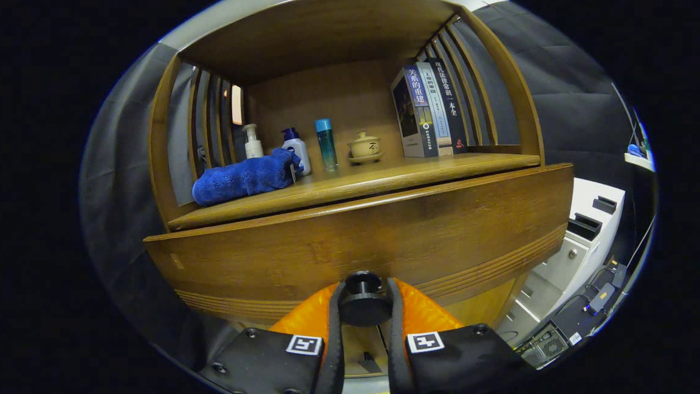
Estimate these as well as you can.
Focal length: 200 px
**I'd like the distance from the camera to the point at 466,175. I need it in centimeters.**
18.6

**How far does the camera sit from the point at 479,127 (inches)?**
12.3

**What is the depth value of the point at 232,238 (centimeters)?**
13.7

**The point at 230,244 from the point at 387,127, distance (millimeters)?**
519

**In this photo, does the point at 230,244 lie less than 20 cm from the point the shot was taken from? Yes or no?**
Yes.

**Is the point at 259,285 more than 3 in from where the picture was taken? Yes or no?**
Yes.

